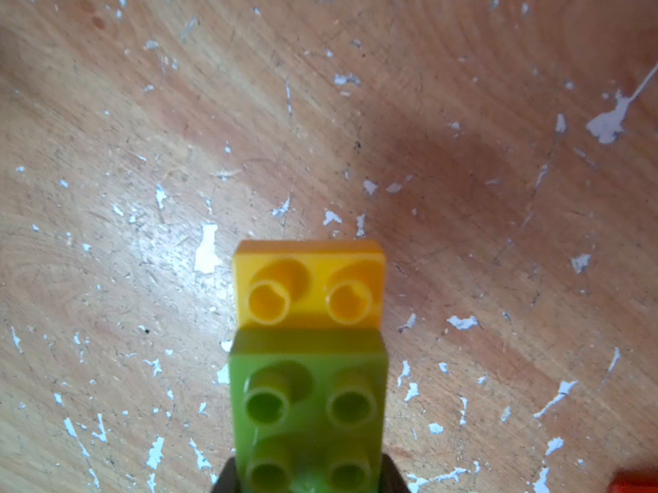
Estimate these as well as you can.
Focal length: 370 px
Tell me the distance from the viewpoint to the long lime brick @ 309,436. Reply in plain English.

Somewhere near 73 millimetres.

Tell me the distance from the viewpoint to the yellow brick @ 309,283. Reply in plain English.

Somewhere near 74 millimetres.

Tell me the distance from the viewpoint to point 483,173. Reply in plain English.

Somewhere near 128 millimetres.

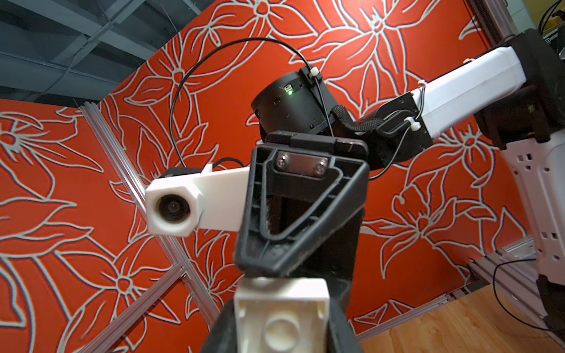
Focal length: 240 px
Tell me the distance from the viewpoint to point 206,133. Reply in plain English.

Somewhere near 701 millimetres.

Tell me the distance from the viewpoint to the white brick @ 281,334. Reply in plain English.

Somewhere near 78 millimetres.

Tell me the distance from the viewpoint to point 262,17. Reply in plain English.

Somewhere near 620 millimetres.

